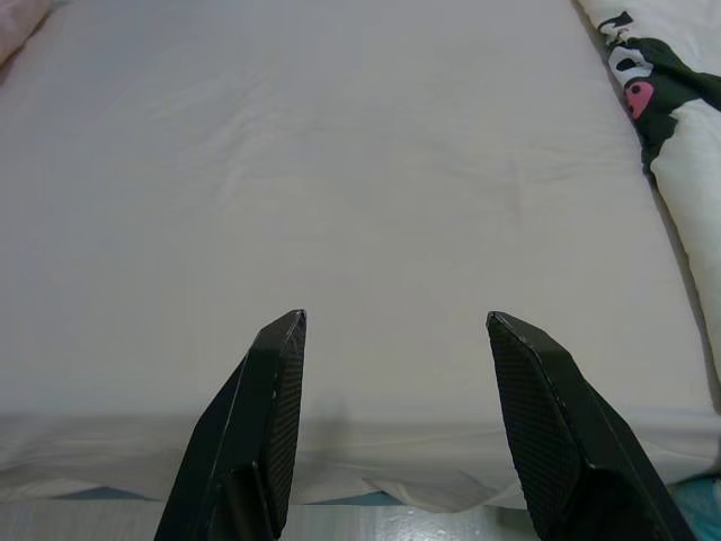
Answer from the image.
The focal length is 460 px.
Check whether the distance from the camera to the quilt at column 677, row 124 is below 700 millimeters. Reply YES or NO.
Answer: YES.
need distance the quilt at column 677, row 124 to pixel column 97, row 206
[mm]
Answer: My estimate is 556 millimeters.
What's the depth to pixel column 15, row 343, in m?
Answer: Maybe 0.322 meters.
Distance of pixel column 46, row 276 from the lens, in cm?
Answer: 35.5 centimeters, roughly.
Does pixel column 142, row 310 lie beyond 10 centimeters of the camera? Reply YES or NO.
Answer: YES.
